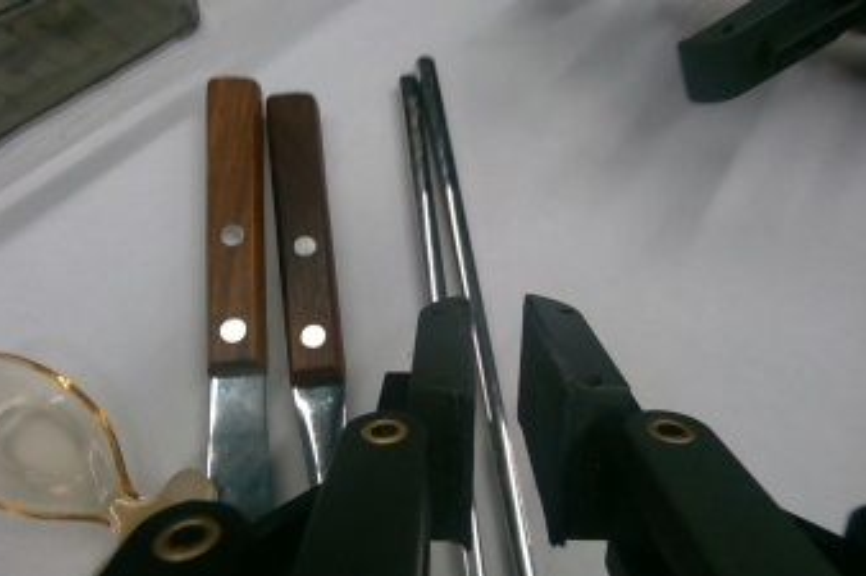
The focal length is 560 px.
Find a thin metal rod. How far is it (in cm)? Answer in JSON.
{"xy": [429, 75], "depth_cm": 19.6}
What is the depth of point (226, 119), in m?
0.164
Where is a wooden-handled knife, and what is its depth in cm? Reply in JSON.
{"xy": [295, 160], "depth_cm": 16.1}
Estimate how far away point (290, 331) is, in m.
0.135
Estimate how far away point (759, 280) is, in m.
0.175
